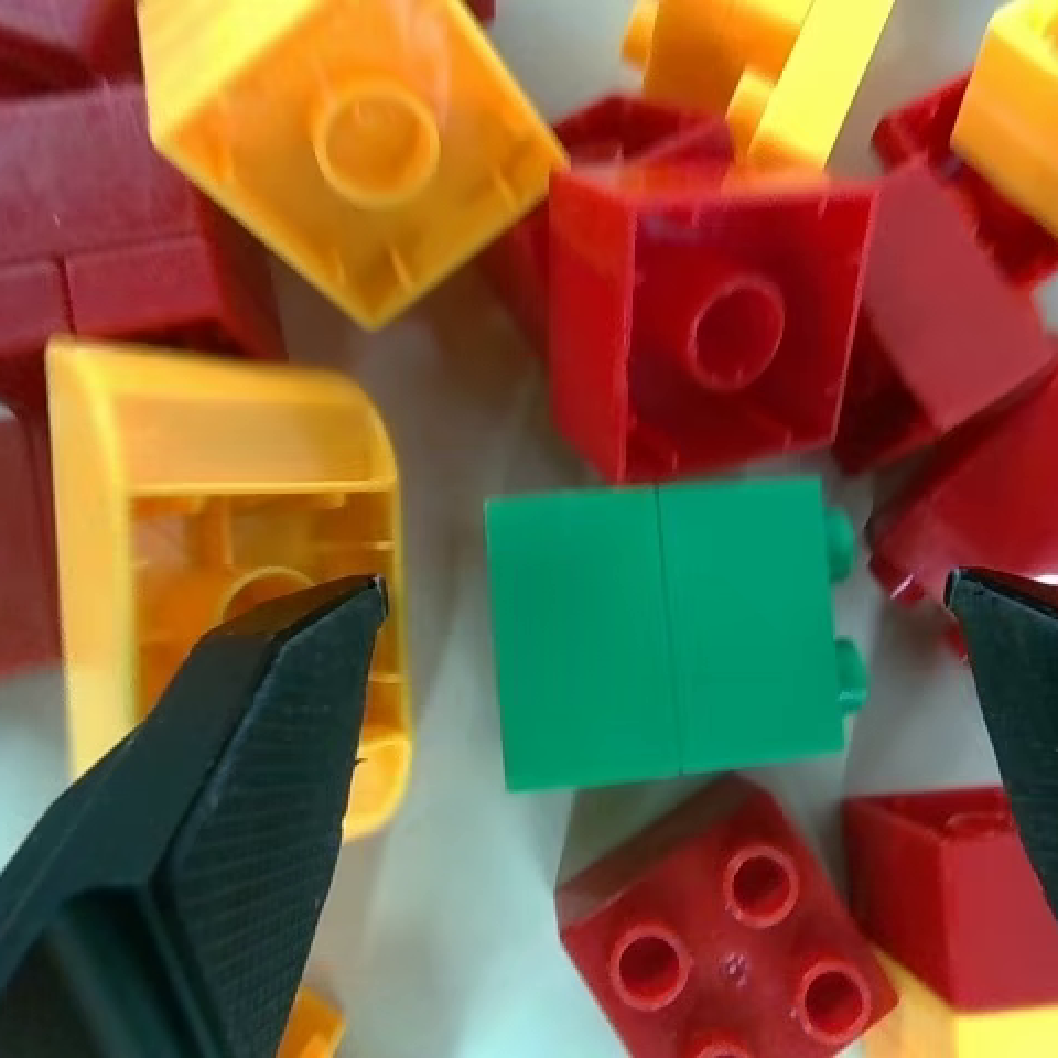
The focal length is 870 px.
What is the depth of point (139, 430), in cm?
8.8
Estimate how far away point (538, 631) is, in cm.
10.2
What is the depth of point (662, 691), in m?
0.103
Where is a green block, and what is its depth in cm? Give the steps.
Pixel: (664, 616)
Edges: (497, 646), (831, 618)
Apparent span = √((831 − 497)² + (646 − 618)²) = 335 px
Physical span ≈ 4.0 cm
Distance = focal length × physical span / apparent span = 870 × 4.0 / 335 = 10.4 cm
